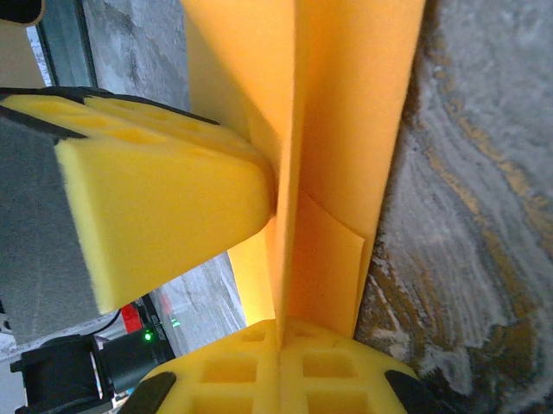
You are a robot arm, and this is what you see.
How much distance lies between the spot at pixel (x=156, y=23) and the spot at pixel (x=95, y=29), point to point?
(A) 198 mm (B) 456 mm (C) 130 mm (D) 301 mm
(A)

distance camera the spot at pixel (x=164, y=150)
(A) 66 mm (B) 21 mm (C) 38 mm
(A)

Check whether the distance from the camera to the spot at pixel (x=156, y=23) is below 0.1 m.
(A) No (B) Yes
(A)

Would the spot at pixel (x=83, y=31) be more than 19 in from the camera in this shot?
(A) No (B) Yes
(A)

